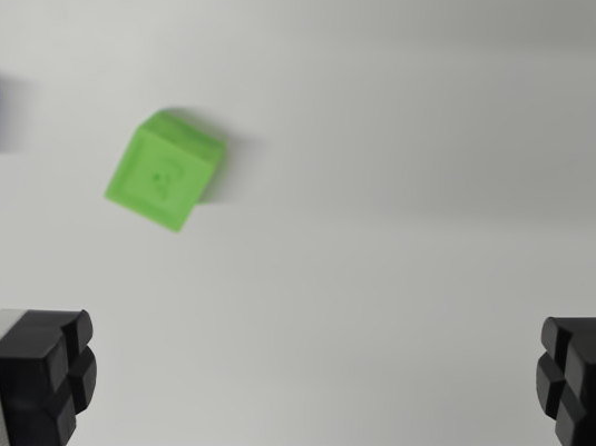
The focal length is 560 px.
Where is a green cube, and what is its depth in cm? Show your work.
Position in the image: (169, 162)
Opposite edges: (144, 214), (188, 125)
Apparent size = sqrt((188 - 144)**2 + (214 - 125)**2) = 99 px
Real size ~ 7.1 cm
Distance = focal length * real size / apparent size = 560 * 7.1 / 99 = 40.2 cm
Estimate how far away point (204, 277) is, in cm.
45.0
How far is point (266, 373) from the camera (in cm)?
48.2
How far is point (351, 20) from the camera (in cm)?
39.0
